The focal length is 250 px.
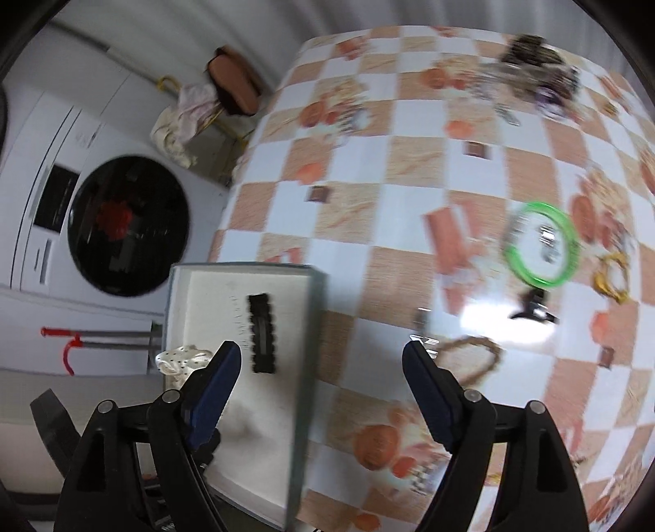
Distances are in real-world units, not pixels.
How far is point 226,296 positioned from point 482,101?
39.0 cm

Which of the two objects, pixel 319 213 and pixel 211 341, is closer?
pixel 319 213

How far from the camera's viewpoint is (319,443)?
0.697 feet

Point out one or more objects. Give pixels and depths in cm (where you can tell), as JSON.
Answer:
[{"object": "green bangle", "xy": [540, 245]}, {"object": "checkered table", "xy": [409, 204], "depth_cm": 21.9}, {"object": "black clip", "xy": [532, 307], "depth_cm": 15.4}, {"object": "woven bracelet", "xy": [470, 360]}]

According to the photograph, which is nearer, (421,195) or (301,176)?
(421,195)

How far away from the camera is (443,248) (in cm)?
20.0

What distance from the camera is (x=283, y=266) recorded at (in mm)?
223

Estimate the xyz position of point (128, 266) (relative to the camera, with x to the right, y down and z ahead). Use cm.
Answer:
(-65.6, -4.3, 67.4)

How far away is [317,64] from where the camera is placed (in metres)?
0.315

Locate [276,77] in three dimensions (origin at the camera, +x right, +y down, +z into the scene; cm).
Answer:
(-14.4, -66.0, 61.8)

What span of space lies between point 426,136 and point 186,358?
1.199 feet

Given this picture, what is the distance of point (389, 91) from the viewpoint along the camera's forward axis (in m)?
0.250

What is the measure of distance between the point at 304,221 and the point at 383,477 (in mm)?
274

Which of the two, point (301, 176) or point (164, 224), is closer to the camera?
point (301, 176)

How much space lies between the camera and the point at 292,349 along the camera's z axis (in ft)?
0.776

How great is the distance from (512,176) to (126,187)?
37.39 inches

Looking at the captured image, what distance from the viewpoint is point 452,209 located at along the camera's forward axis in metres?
0.201

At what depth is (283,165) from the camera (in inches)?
11.38
